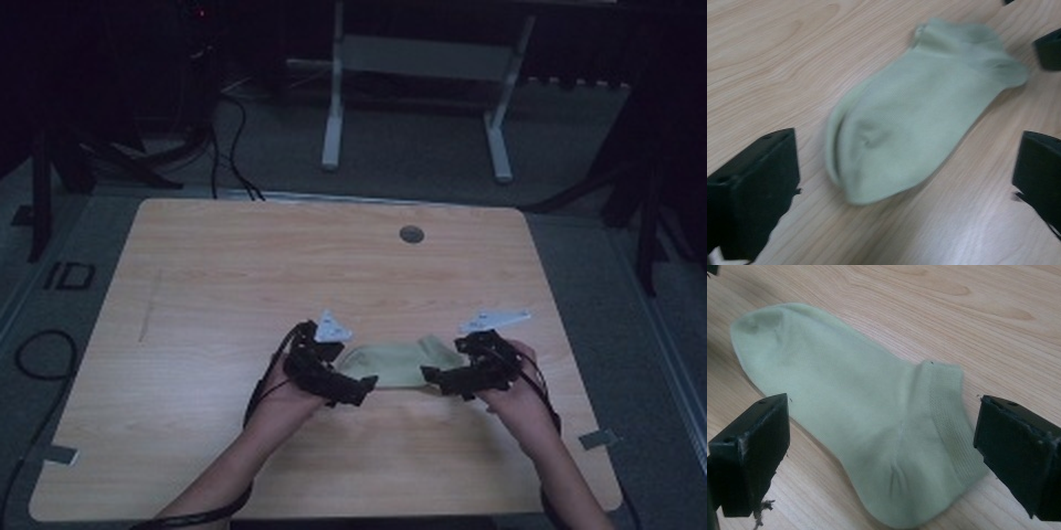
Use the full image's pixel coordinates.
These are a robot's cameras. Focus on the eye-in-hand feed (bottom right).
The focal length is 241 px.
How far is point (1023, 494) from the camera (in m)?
0.071
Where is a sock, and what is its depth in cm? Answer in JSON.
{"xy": [855, 425], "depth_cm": 15.4}
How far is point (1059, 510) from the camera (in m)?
0.065
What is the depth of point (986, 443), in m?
0.087
